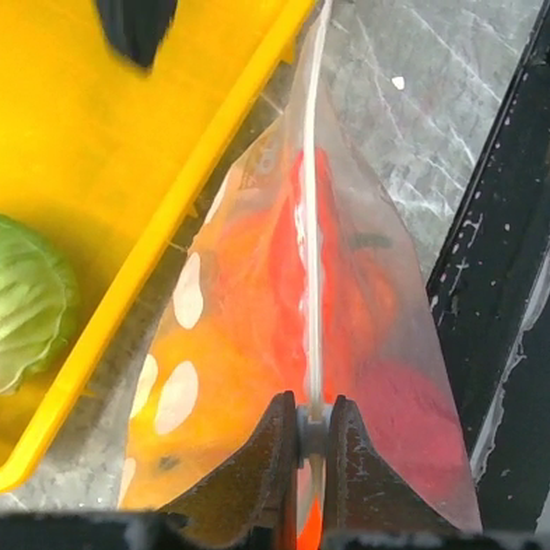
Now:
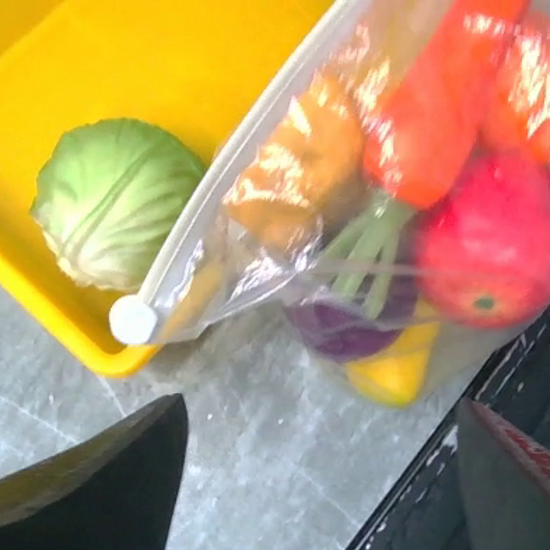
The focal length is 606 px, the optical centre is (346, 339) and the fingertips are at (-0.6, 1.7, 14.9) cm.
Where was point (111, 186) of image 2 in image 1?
out of view
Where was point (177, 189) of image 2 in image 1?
[19, 277]
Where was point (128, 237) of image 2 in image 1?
out of view
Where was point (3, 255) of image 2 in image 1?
out of view
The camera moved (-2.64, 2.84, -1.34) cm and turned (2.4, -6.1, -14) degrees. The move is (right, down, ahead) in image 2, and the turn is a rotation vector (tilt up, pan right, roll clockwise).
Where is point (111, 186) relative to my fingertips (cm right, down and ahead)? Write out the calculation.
Match in image 1: out of view, so can't triangulate
Estimated depth ≈ 30.8 cm
Right of the camera ≈ -12.1 cm
Down from the camera ≈ -7.8 cm
From the fingertips = (right, down, depth) - fingertips = (-12.1, -7.8, 30.8) - (-0.6, 1.7, 14.9) = (-11.5, -9.5, 15.9) cm
If I closed now, would that point be between the fingertips? no
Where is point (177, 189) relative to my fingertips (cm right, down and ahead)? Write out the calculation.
Match in image 1: (19, 277)
Lens distortion: small
Corrected for the turn = (19, 277) rotated by (-2.4, 6.1, 14) degrees = (119, 239)
Disparity in x = 119 - 177 = -58 px
Pixels from centre = 119 - 346 = -227 px
Depth = (focal length × move right - pixels from centre × move ahead) / disparity = (606 × (-2.64) - (-227) × (-1.34)) / (-58) = (-1599.84 - 304.18) / (-58) = -1904.02 / (-58) = 32.8 cm
Right of the camera = (x - centre x) × depth / focal length = (177 - 346) × 32.8 / 606 = -9.1 cm
Down from the camera = (y - centre y) × depth / focal length = (189 - 339) × 32.8 / 606 = -8.1 cm
From the fingertips = (right, down, depth) - fingertips = (-9.1, -8.1, 32.8) - (-0.6, 1.7, 14.9) = (-8.5, -9.8, 17.9) cm
If I closed now, would that point be between the fingertips? no
